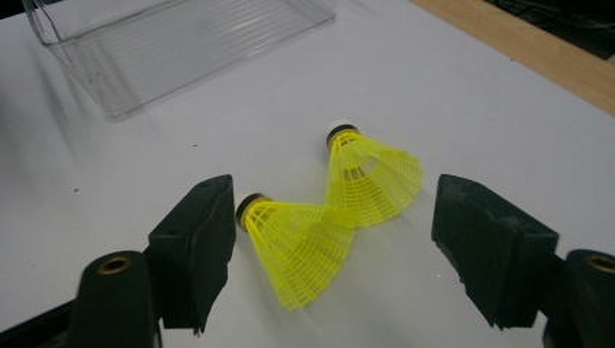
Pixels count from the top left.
**Question:** What's the camera depth reading for the spot at x=305, y=129? Measure in centimetres. Just the number.
**Answer:** 26.6

**Question:** what is distance of the spot at x=459, y=21 to the camera
Measure in centimetres. Just the number.
**Answer:** 35.8

**Question:** distance from the spot at x=324, y=144 to the spot at x=454, y=157? Measure in centimetres. Just the number.
**Answer:** 10.3

